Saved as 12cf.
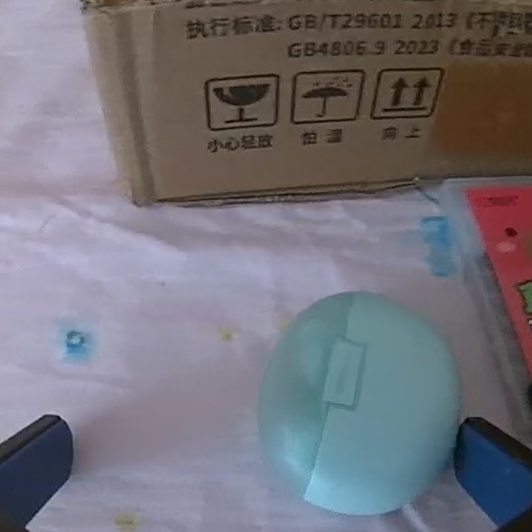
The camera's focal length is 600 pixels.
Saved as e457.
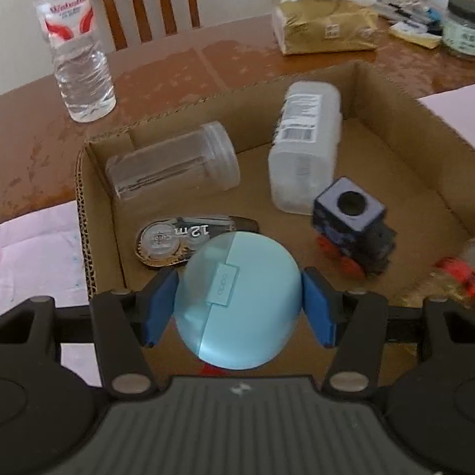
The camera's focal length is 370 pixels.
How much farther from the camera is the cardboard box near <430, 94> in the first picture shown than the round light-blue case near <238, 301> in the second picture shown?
3.2 cm
